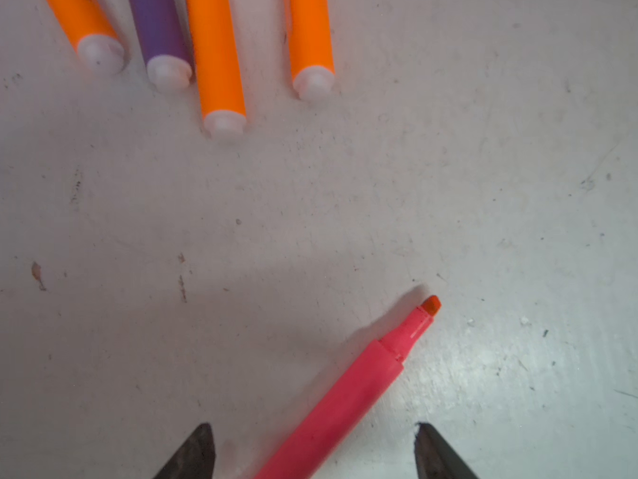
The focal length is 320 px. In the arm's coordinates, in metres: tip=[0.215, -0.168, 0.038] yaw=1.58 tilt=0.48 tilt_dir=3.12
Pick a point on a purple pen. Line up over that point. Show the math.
Purple pen: at (164, 51)
Where the gripper would land: (310, 408)
Error right in the picture ≈ -0.051 m
Error up in the picture ≈ 0.119 m
Picture right, in the arm's axes = (cos(yaw), sin(yaw)) = (cos(1.58), sin(1.58)) = (-0.009, 1.000)
Picture up, in the arm's axes = (-sin(yaw), cos(yaw)) = (-1.000, -0.009)
Move = error right × picture right + error up × picture up = -0.051 × (-0.009, 1.000) + 0.119 × (-1.000, -0.009) = (-0.119, -0.052) m
New position = tip + move = (0.215, -0.168) + (-0.119, -0.052) = (0.096, -0.220) m
Distance to move = √((-0.119)² + (-0.052)²) = 0.130 m
Lined up before moving (within 0.02 m)? 0.130 ≥ 0.02, so no
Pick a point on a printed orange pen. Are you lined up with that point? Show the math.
Printed orange pen: at (91, 35)
Where the gripper would land: (310, 408)
Error right in the picture ≈ -0.075 m
Error up in the picture ≈ 0.124 m
Picture right, in the arm's axes = (cos(yaw), sin(yaw)) = (cos(1.58), sin(1.58)) = (-0.009, 1.000)
Picture up, in the arm's axes = (-sin(yaw), cos(yaw)) = (-1.000, -0.009)
Move = error right × picture right + error up × picture up = -0.075 × (-0.009, 1.000) + 0.124 × (-1.000, -0.009) = (-0.123, -0.076) m
New position = tip + move = (0.215, -0.168) + (-0.123, -0.076) = (0.092, -0.244) m
Distance to move = √((-0.123)² + (-0.076)²) = 0.145 m
Lined up (within 0.02 m)? 0.145 ≥ 0.02, so no
